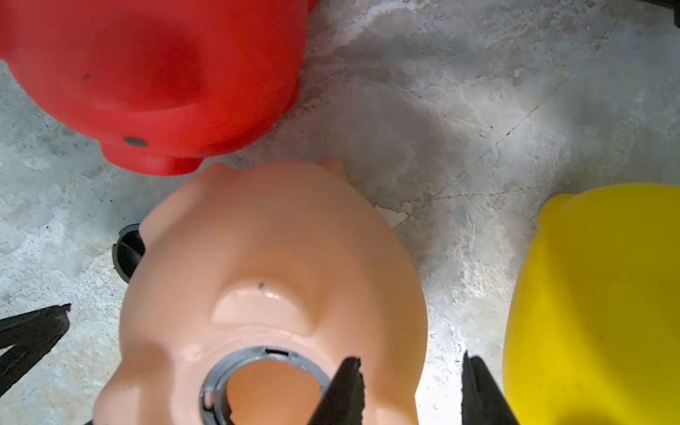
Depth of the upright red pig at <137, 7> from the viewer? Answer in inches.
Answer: Approx. 4.6 inches
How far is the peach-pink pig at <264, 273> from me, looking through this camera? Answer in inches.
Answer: Approx. 4.5 inches
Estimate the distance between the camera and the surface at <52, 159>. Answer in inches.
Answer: Approx. 10.1 inches
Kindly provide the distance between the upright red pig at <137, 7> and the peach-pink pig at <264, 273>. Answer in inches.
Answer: Approx. 3.3 inches
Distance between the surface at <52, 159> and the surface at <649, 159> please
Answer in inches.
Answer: Approx. 13.2 inches
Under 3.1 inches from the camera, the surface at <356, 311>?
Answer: No
